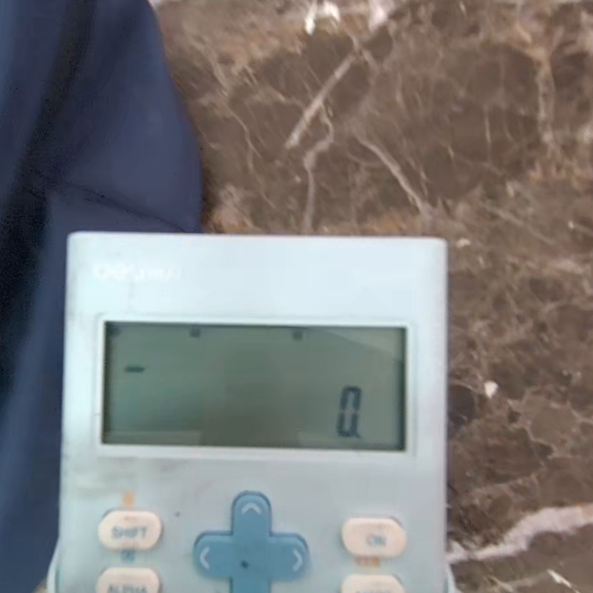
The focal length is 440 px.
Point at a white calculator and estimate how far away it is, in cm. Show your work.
Location: (251, 586)
Edge pixels: (61, 487), (444, 489)
Span in the image = √((444 − 61)² + (489 − 487)²) = 383 px
Actual span ≈ 7.3 cm
Distance from the camera = focal length × actual span / span in the image = 440 × 7.3 / 383 = 8.4 cm
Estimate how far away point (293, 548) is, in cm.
8.1
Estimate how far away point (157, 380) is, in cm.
8.5
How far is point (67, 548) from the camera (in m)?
0.08
